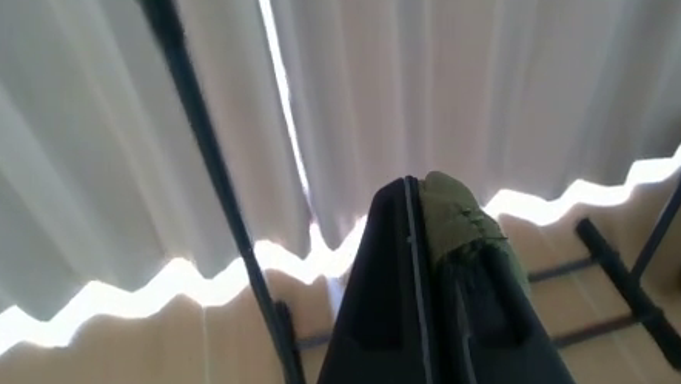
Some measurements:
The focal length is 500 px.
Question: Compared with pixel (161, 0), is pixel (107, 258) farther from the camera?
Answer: yes

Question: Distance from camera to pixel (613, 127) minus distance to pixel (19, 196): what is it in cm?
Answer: about 18.1 centimeters

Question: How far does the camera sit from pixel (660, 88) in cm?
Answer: about 105.0 centimeters

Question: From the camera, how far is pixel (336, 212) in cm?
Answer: about 106.9 centimeters

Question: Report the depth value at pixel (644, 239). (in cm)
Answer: about 111.1 centimeters

